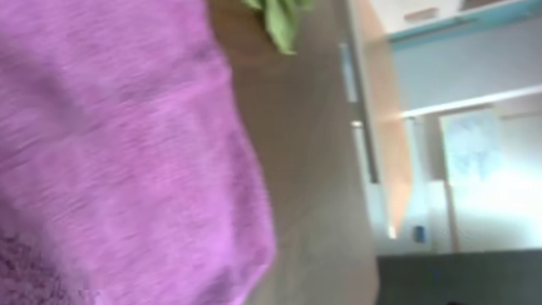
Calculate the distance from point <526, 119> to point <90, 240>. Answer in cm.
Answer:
398.5 cm
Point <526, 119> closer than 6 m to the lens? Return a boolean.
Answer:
True
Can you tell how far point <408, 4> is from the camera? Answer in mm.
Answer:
1777 mm
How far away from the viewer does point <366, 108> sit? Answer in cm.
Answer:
119.3 cm
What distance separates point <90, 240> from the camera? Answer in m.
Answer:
0.172 m
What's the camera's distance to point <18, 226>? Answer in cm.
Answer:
13.4 cm
